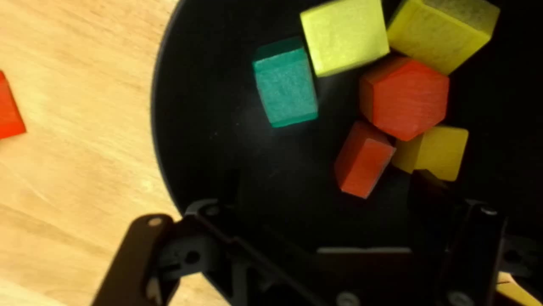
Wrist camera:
farther of the green block at <288, 89> and point <148, 90> ... Point <148, 90>.
depth to the red hexagonal block at <409, 100> ... 14.5 centimeters.
the smaller red block at <366, 165> distance to camera ... 16.5 centimeters.
the red hexagonal block at <409, 100> ↔ the green block at <288, 89> distance ... 5.7 centimeters.
point <463, 226> or point <275, 36> nearer camera ... Point <463, 226>.
point <490, 88> depth ... 13.9 centimeters.
shallower of point <223, 135> and point <431, 176> ... Point <431, 176>.
point <419, 50> depth (from camera) ... 14.0 centimeters.
